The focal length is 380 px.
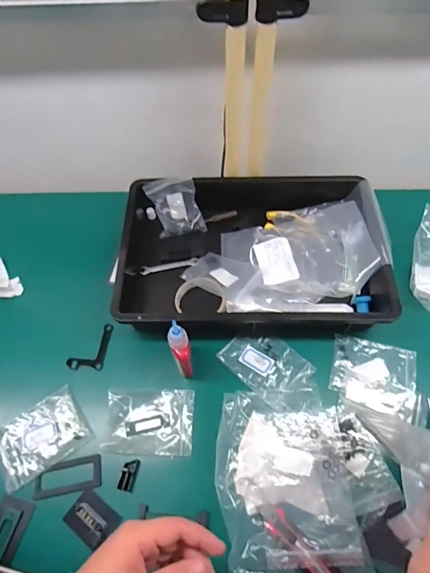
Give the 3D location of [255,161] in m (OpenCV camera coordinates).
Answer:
(0.074, -0.230, 0.691)

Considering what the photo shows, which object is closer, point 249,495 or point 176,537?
point 176,537

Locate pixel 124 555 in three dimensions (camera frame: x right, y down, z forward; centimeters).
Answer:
(-8.2, 24.4, 34.2)

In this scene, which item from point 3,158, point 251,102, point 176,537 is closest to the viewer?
point 176,537

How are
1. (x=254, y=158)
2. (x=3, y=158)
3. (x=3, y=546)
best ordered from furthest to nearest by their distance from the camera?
(x=3, y=158)
(x=254, y=158)
(x=3, y=546)

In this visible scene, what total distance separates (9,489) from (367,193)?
2.391ft

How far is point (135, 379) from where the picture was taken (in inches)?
24.40

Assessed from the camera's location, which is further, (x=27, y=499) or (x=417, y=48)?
(x=417, y=48)

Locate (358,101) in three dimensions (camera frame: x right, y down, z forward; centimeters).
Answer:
(27.9, -36.1, 73.5)

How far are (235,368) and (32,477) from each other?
33.2cm

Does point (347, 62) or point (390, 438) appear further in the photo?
point (347, 62)

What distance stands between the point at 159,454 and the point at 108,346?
194mm

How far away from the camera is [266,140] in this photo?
0.78 metres

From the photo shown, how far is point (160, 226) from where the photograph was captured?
72.3cm

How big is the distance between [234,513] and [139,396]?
0.725 feet

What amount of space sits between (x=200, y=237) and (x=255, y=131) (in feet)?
0.71

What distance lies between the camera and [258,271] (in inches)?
25.16

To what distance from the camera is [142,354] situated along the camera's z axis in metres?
0.64

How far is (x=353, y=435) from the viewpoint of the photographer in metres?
0.55

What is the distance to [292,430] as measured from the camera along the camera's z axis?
0.53 m

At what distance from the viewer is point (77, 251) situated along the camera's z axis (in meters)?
0.78

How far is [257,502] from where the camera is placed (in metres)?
0.51

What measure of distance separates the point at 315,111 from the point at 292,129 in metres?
0.05
